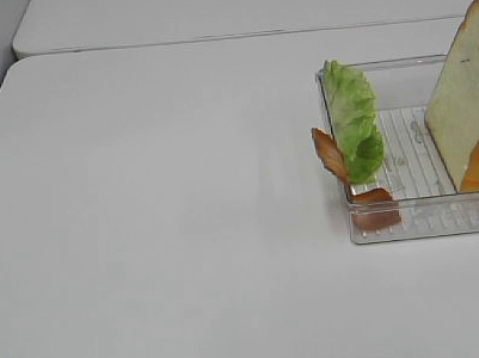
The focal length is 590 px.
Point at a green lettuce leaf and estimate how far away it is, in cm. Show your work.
Pixel: (349, 94)
Edge pixels: (343, 65), (368, 182)
Apparent size = √((368 − 343)² + (182 − 65)²) = 120 px
Real size ≈ 10.3 cm
Distance from the camera = focal length × real size ÷ apparent size = 590 × 10.3 ÷ 120 = 50.6 cm
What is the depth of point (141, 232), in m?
0.500
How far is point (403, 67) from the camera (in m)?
0.562
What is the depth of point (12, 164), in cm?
56.9
